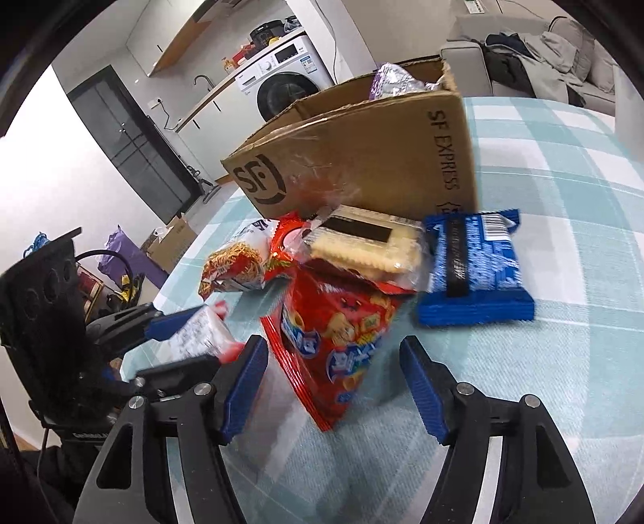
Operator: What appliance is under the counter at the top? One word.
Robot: Washer
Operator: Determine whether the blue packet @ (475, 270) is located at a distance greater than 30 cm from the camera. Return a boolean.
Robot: False
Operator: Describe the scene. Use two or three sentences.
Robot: Several packaged snacks lie on a table with a pale blue and white checked cloth, in front of a cardboard box. Black gripper arms with blue pads reach in from the bottom and left. Behind the table are a washing machine, white cabinets, a dark door and a grey sofa.
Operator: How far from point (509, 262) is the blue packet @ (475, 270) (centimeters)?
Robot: Approximately 2.1 cm.
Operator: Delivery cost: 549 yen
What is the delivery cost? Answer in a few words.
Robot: 549 yen
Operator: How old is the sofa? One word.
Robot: Unknown
